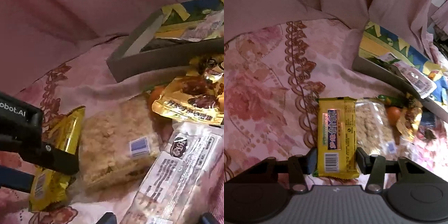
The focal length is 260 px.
Estimate the distance between the camera and the spot at pixel x=48, y=209. (in centimetres) Number only.
Answer:
20.6
Estimate the distance between the camera and the spot at pixel x=94, y=17. (in centimetres) Number only.
Answer:
56.4
Estimate the distance between the camera and the spot at pixel x=207, y=133. (in centimetres) Number only.
Answer:
14.3
Estimate the distance between the camera and the spot at pixel x=199, y=188. (in centimetres) Number only.
Answer:
12.2
Estimate the distance between the camera and the spot at pixel x=117, y=77. (in centimetres) Number only.
Answer:
35.0
